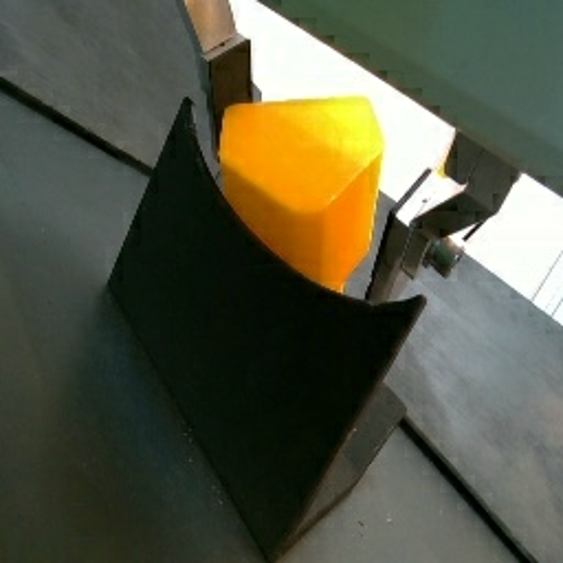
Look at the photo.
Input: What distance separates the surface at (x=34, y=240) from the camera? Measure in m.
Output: around 0.148 m
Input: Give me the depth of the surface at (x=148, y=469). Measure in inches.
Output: around 3.9 in
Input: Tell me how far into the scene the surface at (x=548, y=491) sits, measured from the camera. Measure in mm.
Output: around 267 mm
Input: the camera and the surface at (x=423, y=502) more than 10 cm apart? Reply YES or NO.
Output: YES
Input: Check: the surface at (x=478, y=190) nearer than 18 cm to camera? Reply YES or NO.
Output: YES
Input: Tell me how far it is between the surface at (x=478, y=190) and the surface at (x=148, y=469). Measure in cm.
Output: around 10.6 cm
